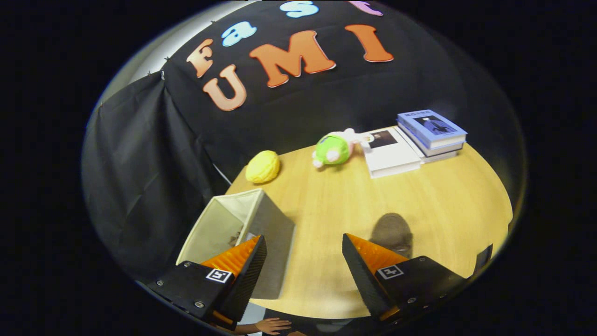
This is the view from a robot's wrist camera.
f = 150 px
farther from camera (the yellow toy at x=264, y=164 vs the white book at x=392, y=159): The yellow toy.
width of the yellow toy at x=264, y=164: 14.3 centimetres.
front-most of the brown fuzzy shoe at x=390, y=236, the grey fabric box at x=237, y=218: The brown fuzzy shoe.
